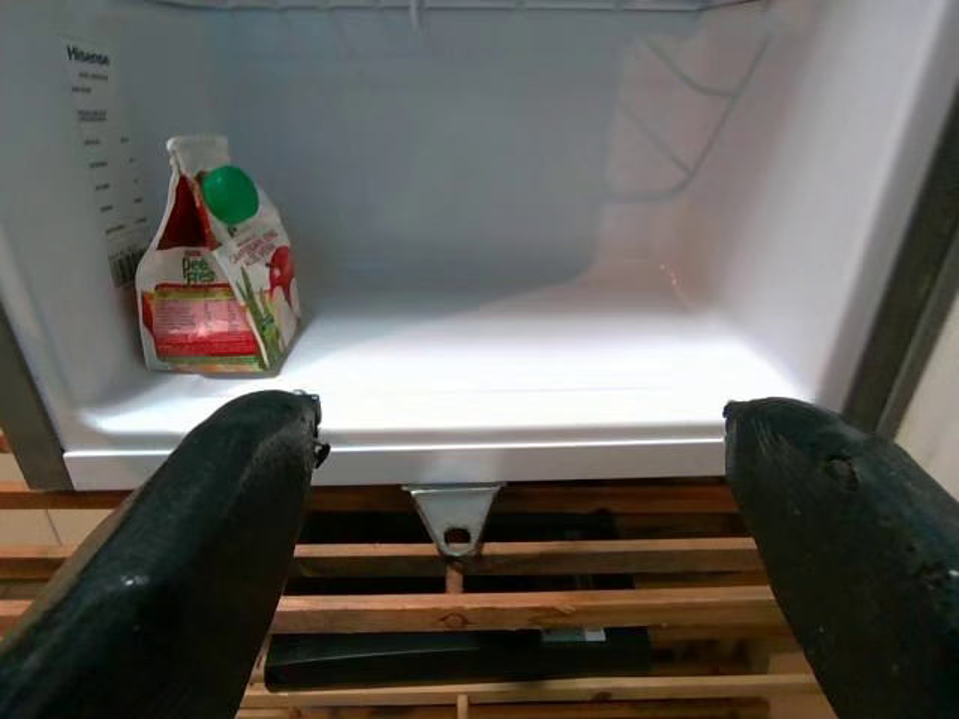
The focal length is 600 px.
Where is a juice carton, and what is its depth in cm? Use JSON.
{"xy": [216, 277], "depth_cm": 30.9}
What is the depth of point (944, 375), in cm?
22.6
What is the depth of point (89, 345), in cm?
28.6
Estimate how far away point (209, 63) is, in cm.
38.7
